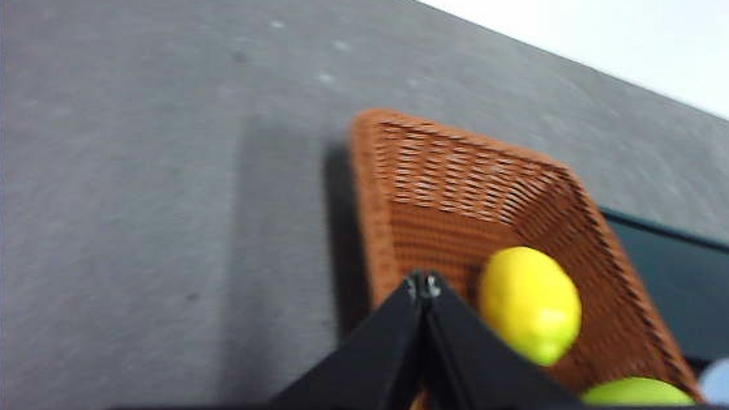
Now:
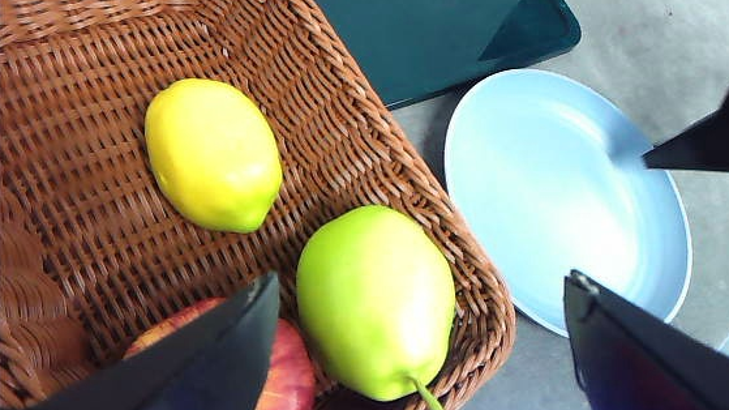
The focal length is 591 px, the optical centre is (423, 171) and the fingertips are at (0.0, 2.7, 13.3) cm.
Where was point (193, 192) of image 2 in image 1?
[517, 310]
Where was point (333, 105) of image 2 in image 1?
[617, 312]
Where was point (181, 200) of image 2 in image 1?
[506, 315]
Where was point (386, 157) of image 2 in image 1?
[659, 361]
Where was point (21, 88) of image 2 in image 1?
[409, 227]
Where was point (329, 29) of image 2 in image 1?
[625, 257]
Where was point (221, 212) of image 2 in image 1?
[531, 334]
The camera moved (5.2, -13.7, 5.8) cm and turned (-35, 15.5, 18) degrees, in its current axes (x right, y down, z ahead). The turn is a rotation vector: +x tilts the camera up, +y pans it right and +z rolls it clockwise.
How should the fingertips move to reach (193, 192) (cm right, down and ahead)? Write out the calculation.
Same point in image 1: (517, 310)
Lens distortion: small
Corrected for the turn = (517, 310) rotated by (35, -15.5, -18) degrees = (334, -72)
Disparity in y = -72 − 192 = -264 px
Pixels from centre = -72 − 171 = -243 px
Depth = (focal length × move down − pixels from centre × move ahead) / disparity = (591 × (-13.7) − (-243) × 5.8) / (-264) = (-8096.7 − (-1409.4)) / (-264) = -6687.3 / (-264) = 25.3 cm
Right of the camera = (x − centre x) × depth / focal length = (193 − 423) × 25.3 / 591 = -9.8 cm
Down from the camera = (y − centre y) × depth / focal length = (192 − 171) × 25.3 / 591 = 0.9 cm
From the fingertips = (right, down, depth) − fingertips = (-9.8, 0.9, 25.3) − (0.0, 2.7, 13.3) = (-9.8, -1.8, 12.0) cm
Is that point where the fingertips would close? no
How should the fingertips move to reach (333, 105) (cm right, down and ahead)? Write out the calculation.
Same point in image 1: (617, 312)
Lens distortion: small
Corrected for the turn = (617, 312) rotated by (35, -15.5, -18) degrees = (431, -101)
Disparity in y = -101 − 105 = -206 px
Pixels from centre = -101 − 171 = -272 px
Depth = (focal length × move down − pixels from centre × move ahead) / disparity = (591 × (-13.7) − (-272) × 5.8) / (-206) = (-8096.7 − (-1577.6)) / (-206) = -6519.1 / (-206) = 31.6 cm
Right of the camera = (x − centre x) × depth / focal length = (333 − 423) × 31.6 / 591 = -4.8 cm
Down from the camera = (y − centre y) × depth / focal length = (105 − 171) × 31.6 / 591 = -3.5 cm
From the fingertips = (right, down, depth) − fingertips = (-4.8, -3.5, 31.6) − (0.0, 2.7, 13.3) = (-4.8, -6.2, 18.3) cm
Is that point where the fingertips would close? no
